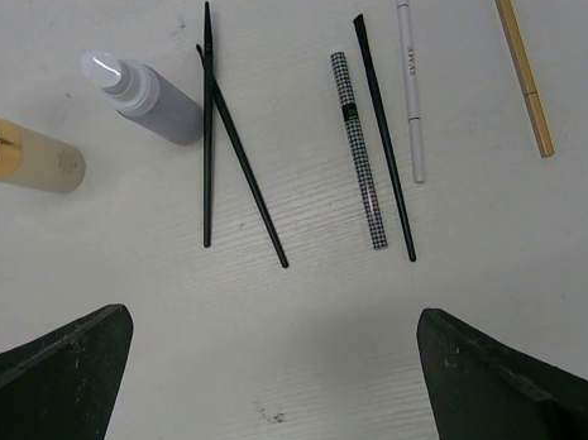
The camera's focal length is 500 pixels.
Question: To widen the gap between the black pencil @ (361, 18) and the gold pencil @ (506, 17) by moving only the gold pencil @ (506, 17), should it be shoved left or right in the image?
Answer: right

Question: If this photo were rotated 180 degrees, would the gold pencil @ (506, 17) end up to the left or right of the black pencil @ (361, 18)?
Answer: left

